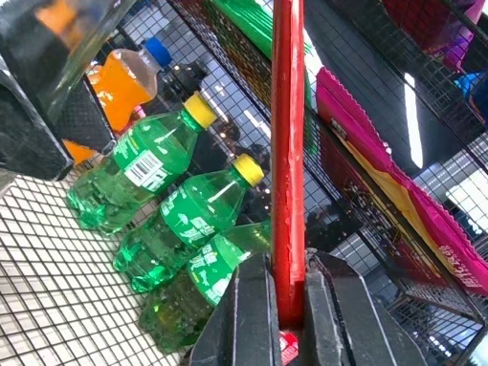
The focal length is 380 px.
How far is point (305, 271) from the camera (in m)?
0.084
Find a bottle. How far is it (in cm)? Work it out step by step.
Position in the image: (153, 152)
Edges: (81, 220), (207, 103)
Size in pixels = √((207 − 81)² + (220 − 103)²) = 172 px
Actual size ≈ 16.1 cm
Distance = focal length × actual size ÷ size in pixels = 380 × 16.1 ÷ 172 = 35.6 cm
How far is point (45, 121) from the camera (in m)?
0.068
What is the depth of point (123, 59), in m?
0.365
